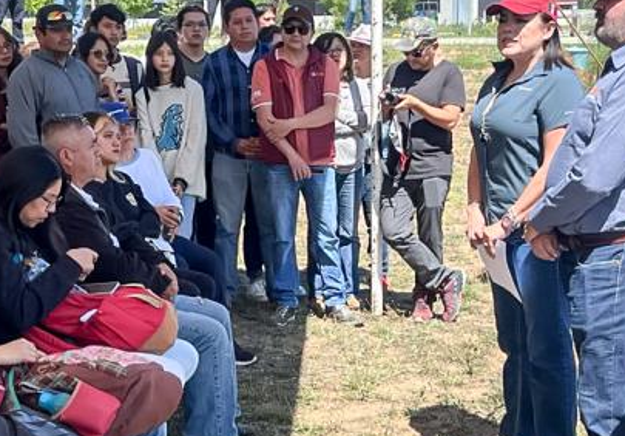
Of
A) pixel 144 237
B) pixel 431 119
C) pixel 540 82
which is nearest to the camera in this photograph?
pixel 540 82

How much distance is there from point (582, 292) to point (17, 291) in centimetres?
182

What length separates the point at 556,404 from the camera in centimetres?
384

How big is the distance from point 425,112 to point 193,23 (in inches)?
62.0

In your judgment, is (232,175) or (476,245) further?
(232,175)

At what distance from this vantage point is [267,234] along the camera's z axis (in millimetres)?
6467

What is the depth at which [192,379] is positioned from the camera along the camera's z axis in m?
4.15

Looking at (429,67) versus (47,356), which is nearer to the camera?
(47,356)

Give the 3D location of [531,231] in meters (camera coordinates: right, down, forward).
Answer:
(0.73, 0.04, 3.36)

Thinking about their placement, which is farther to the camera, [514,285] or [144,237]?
[144,237]

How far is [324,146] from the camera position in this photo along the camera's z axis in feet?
20.6

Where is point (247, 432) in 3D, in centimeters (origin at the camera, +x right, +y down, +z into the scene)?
(-29, 96, 461)

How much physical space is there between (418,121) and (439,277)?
979 mm

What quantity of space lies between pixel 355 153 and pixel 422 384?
5.67 ft

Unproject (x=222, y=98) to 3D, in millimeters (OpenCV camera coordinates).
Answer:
(-558, -746, 6291)

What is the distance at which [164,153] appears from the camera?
19.9ft

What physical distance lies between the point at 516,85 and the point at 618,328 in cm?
102

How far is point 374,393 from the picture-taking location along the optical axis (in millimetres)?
5177

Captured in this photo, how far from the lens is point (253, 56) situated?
6463mm

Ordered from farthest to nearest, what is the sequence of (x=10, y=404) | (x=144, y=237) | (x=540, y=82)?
1. (x=144, y=237)
2. (x=540, y=82)
3. (x=10, y=404)

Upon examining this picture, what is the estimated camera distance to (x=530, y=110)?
3.75 meters

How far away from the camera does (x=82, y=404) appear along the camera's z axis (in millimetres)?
3018

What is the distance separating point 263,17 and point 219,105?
7.80 feet
